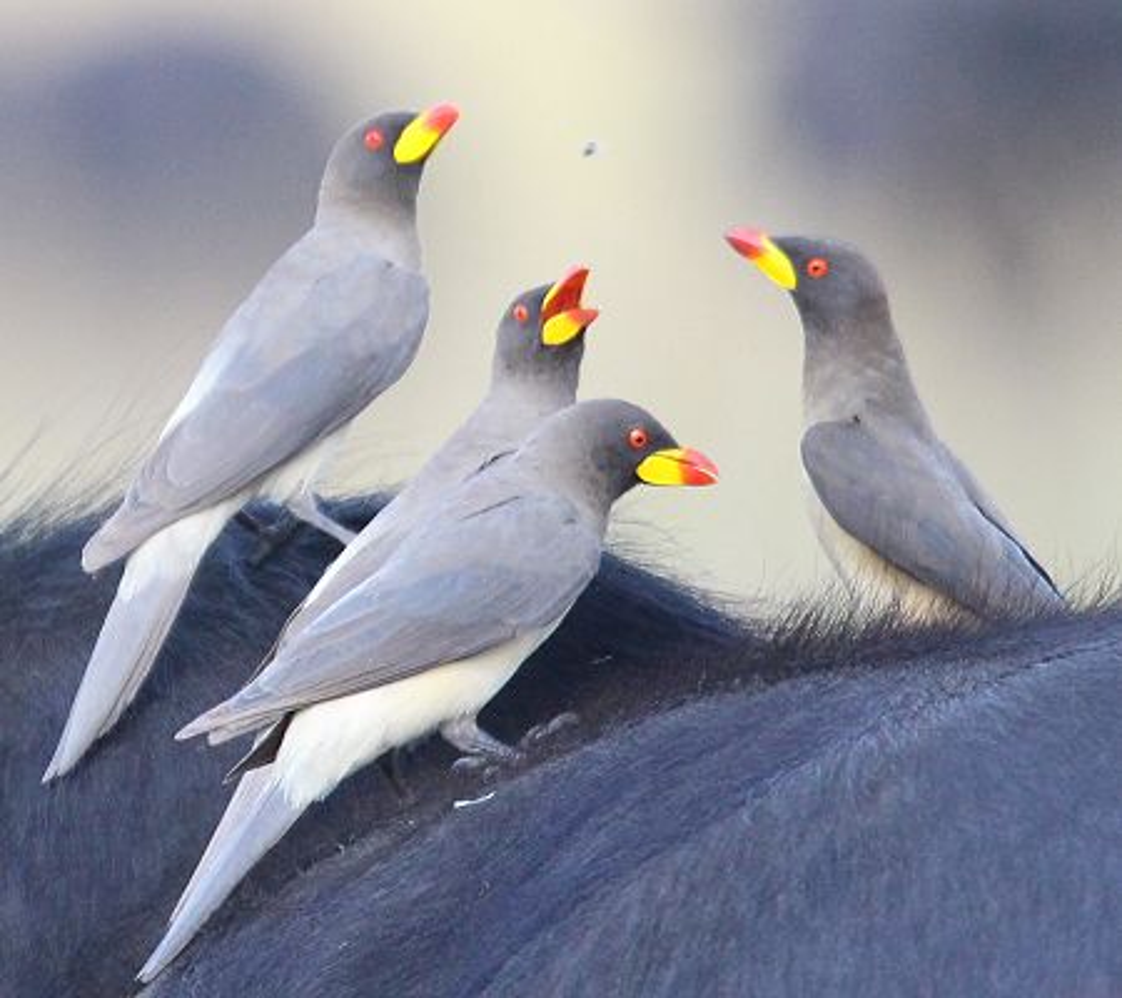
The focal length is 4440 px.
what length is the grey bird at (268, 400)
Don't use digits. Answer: Two hundred millimetres.
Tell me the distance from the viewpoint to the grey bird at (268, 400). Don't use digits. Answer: One thousand one hundred eighteen millimetres.
